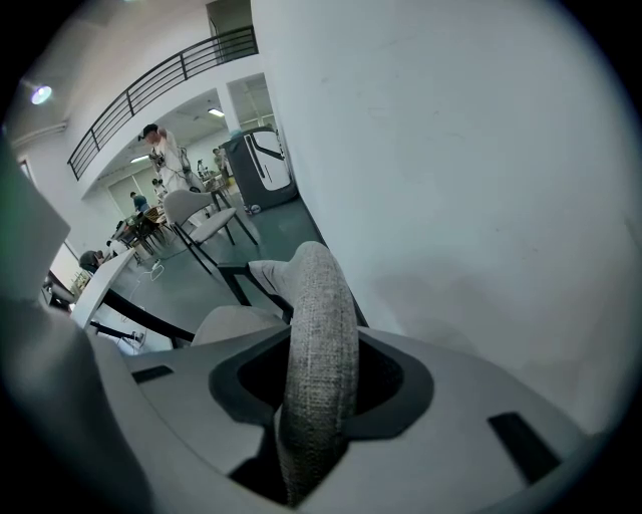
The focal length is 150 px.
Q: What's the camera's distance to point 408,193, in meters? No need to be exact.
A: 0.22 meters or so.
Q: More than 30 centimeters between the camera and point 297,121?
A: Yep.
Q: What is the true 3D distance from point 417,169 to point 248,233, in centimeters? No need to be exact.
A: I'd say 146 centimeters.
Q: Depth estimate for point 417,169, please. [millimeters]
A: It's 185 millimeters away.
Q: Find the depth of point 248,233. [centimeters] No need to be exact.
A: That's 136 centimeters.
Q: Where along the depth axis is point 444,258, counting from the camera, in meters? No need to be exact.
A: It's about 0.19 meters away.
